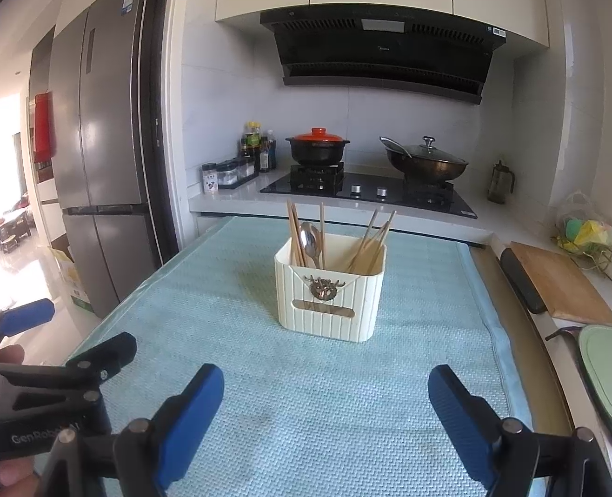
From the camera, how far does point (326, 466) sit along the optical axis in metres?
0.252

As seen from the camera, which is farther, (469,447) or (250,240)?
(250,240)

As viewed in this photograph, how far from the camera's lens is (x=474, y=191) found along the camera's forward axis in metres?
1.212

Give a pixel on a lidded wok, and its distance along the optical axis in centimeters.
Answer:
(425, 162), 88.4 centimeters

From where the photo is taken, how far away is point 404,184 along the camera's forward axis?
1062 mm

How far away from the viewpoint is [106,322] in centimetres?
46.8

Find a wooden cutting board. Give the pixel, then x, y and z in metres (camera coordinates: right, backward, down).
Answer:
[562, 285], at (0.556, -0.432, 0.057)

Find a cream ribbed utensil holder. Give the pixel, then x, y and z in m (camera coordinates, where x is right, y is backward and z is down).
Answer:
(329, 296), at (0.035, -0.410, 0.070)

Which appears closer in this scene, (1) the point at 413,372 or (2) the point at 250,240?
(1) the point at 413,372

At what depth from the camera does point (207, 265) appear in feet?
2.195

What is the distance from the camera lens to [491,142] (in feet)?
3.582

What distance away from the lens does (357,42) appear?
0.938 metres

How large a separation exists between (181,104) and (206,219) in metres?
0.439

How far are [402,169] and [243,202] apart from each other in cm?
57.4

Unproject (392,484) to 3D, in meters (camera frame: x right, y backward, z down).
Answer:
(0.093, -0.223, 0.257)

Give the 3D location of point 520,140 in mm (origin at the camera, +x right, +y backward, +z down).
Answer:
(905, -917, -511)

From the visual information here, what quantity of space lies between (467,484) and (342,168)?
116.3cm

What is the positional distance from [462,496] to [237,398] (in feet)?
1.041

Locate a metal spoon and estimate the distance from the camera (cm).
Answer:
[311, 241], 50.3 cm

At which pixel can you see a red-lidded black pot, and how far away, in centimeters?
(318,145), 102.7 centimeters

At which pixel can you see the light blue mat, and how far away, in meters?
(329, 406), 0.331 meters

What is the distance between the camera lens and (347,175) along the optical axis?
126.4 cm

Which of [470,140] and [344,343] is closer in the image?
[344,343]
